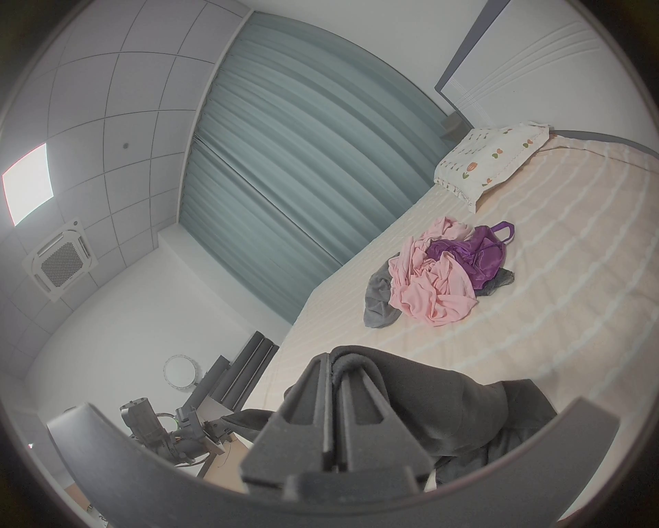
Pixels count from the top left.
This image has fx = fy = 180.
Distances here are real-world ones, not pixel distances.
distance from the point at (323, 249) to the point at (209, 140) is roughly 195 cm
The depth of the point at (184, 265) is 238 cm.
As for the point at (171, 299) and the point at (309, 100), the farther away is the point at (171, 299).
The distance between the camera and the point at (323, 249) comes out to 196 cm.
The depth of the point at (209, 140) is 162 cm.
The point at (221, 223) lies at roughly 225 cm from the camera.
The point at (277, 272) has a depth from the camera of 240 cm.
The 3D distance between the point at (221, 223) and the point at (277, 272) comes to 106 cm.
